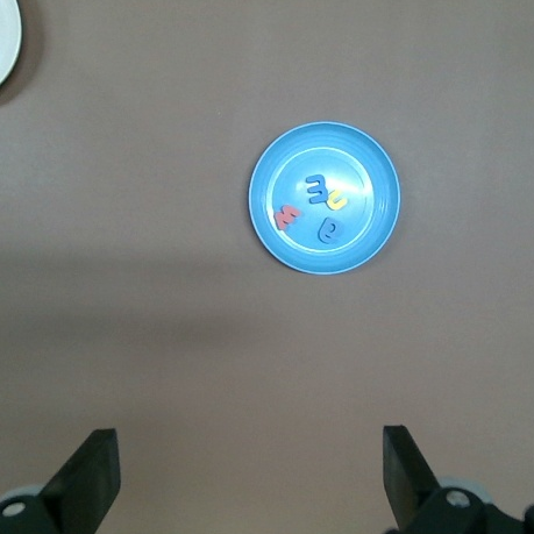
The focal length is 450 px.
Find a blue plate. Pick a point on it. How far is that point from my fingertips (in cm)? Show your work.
Where the fingertips would meet: at (251, 433), depth ≈ 16.4 cm
Blue plate: at (324, 192), depth ≈ 60.3 cm
Forward = object depth - fingertip depth = 60.3 - 16.4 = 43.9 cm
Right of the fingertips ≈ 6.7 cm
Down from the fingertips ≈ -16.3 cm
Total distance = √(forward² + right² + down²) = √(43.9² + 6.7² + (-16.3)²) = 47.3 cm
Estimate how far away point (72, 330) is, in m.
0.631
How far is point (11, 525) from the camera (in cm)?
9.8
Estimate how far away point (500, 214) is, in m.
0.612
